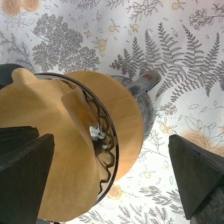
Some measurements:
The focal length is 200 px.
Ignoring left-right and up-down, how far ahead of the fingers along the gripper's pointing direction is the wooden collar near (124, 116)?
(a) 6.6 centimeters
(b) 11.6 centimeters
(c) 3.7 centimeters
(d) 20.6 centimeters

c

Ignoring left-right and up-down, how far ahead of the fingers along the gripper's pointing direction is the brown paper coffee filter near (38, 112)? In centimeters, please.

1.1 centimeters

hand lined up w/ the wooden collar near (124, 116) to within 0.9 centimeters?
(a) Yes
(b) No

b

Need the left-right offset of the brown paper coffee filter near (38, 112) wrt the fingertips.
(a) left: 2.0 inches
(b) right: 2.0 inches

a

